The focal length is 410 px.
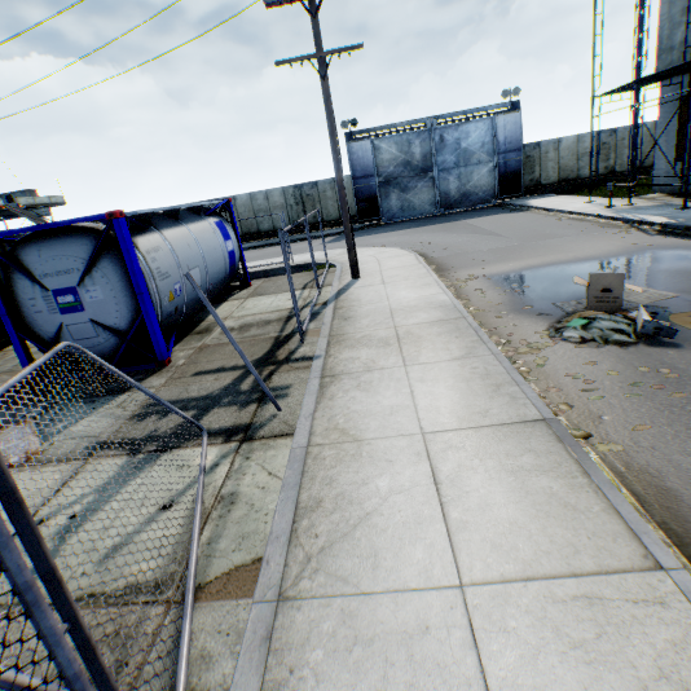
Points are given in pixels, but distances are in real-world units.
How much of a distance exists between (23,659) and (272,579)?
1783mm

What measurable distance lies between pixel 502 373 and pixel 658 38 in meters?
21.9

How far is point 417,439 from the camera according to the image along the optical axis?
15.3 ft

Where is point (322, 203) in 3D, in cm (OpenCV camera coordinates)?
(-164, -1024, 2915)

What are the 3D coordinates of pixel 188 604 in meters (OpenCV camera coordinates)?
(-1.14, 1.86, 3.06)

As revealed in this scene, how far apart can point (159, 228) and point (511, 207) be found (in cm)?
2252

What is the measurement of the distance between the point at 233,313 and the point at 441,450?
8.14 meters

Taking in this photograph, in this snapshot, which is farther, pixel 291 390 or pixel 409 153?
pixel 409 153

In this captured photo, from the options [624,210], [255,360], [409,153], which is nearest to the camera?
[255,360]

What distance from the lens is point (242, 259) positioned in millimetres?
14004

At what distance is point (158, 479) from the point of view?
15.5 feet

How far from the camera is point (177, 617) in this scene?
2941 mm

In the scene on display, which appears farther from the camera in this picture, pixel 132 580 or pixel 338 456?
pixel 338 456

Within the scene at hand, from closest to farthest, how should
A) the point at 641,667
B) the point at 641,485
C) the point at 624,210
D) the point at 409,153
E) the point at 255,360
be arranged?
the point at 641,667 < the point at 641,485 < the point at 255,360 < the point at 624,210 < the point at 409,153

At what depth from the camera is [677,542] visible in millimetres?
3289

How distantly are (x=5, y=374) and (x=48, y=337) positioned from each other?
2.39m

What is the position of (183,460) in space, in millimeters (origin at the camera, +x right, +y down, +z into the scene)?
(-1797, 1248, 4604)

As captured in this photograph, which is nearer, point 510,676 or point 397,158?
point 510,676

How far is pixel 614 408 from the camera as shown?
497 cm

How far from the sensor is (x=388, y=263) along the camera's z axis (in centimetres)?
1425

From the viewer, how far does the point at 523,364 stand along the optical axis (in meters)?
6.33

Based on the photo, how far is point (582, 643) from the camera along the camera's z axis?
101 inches

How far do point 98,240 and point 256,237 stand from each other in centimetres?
2368
